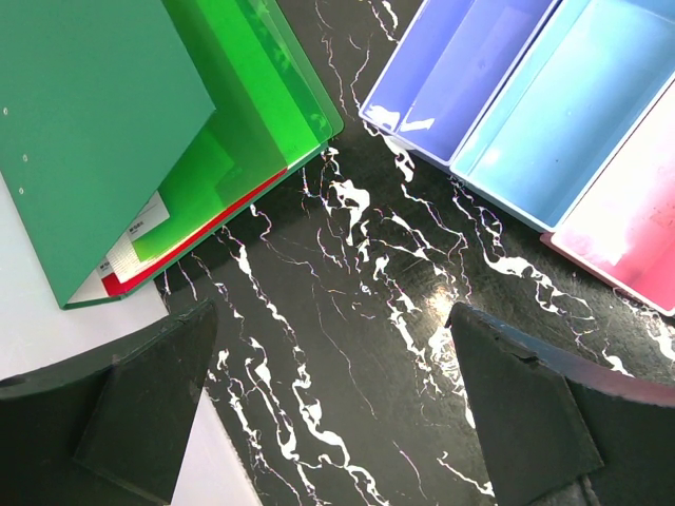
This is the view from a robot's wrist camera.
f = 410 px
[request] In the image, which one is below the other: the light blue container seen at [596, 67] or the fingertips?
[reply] The fingertips.
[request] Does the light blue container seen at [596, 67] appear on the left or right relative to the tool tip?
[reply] Right.
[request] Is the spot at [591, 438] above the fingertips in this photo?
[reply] No.
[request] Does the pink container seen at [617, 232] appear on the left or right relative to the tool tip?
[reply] Right.
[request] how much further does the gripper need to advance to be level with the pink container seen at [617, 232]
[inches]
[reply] Around 4.6 inches.
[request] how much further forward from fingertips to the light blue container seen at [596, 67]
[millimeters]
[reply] Around 207 millimeters.
